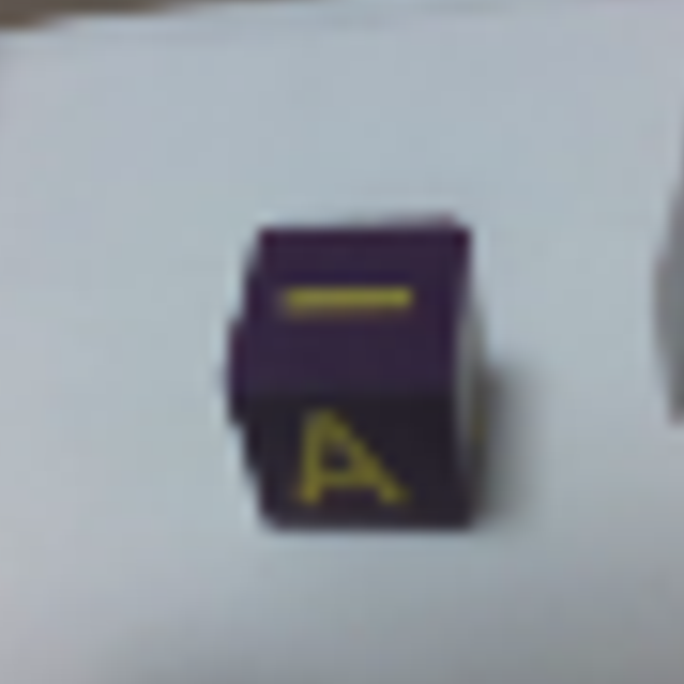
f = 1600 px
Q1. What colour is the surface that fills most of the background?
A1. Pale bluish grey

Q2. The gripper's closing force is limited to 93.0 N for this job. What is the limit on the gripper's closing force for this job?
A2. The gripper's closing force is limited to 93.0 N.

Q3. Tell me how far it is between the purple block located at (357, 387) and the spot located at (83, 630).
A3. approx. 2.4 inches

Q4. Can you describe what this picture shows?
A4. A blurry close-up shows a dark purple block with a yellow letter A and a yellow bar on its faces, sitting on a pale surface.

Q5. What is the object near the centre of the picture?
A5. It is a small dark purple block with yellow markings.

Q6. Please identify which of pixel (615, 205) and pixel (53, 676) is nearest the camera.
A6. pixel (53, 676)

